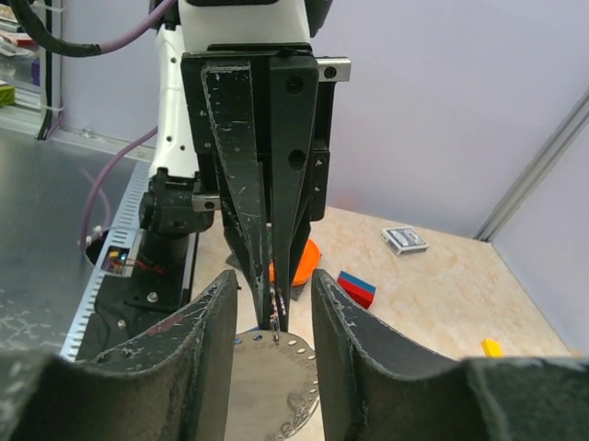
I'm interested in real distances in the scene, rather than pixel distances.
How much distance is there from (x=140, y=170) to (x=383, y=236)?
49.9 cm

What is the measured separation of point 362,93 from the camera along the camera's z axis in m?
0.778

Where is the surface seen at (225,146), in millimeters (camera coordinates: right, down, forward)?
(-31, -33, 178)

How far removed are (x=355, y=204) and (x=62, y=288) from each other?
63.9cm

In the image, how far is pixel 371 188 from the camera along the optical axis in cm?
91.8

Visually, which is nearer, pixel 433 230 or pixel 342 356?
pixel 342 356

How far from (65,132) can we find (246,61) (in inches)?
28.00

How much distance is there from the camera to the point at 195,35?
17.5 cm

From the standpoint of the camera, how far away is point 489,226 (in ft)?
3.321

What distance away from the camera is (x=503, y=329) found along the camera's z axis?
737 millimetres

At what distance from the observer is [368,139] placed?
840 mm

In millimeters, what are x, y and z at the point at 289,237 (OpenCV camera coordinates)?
(-2, 8, 181)

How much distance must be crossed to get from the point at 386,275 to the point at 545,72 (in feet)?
1.690

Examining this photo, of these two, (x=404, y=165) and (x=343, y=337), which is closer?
(x=343, y=337)

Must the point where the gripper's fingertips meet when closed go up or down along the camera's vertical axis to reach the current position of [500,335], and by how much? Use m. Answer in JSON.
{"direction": "down", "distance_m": 0.186}

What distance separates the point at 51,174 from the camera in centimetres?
64.4

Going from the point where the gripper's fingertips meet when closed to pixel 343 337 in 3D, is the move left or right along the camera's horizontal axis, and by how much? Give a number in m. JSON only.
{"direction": "right", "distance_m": 0.018}

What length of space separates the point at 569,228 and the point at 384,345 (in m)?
0.929

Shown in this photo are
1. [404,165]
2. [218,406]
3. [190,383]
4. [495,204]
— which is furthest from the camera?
[495,204]

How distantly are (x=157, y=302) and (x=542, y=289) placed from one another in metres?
0.790

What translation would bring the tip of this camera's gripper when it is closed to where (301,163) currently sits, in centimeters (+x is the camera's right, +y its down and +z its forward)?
(1.0, -4.7, 3.5)

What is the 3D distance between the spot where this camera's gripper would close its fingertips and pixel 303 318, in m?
0.459

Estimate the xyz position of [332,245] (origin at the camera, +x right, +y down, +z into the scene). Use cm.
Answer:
(7.2, 4.8, 76.0)

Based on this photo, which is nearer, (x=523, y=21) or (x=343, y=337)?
(x=343, y=337)

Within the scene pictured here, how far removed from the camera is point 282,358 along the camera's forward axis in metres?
0.181

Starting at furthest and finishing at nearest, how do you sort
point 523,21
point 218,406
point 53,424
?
point 523,21
point 218,406
point 53,424

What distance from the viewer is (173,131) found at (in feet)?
1.591
